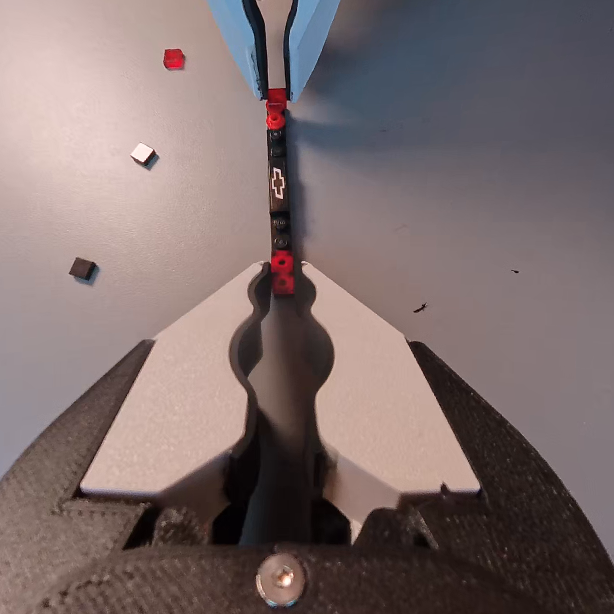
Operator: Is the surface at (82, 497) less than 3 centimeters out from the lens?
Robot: no
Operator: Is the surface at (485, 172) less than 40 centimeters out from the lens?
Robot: yes
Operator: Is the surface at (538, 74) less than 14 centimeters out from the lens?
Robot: no
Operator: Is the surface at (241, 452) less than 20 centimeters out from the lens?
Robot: yes
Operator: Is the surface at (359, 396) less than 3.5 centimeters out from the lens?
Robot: no
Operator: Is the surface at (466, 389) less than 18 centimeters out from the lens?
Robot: yes
